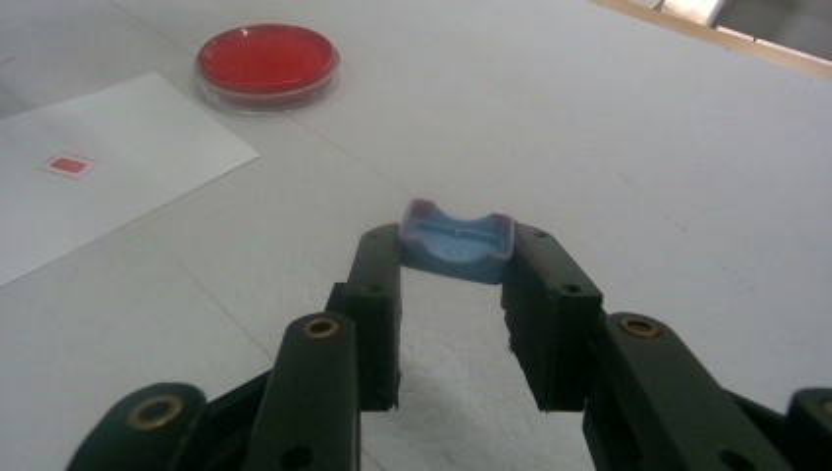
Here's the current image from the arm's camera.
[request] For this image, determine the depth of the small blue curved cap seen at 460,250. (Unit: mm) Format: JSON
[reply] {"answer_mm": 82}
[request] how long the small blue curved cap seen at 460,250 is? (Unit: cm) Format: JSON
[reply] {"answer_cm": 2.3}
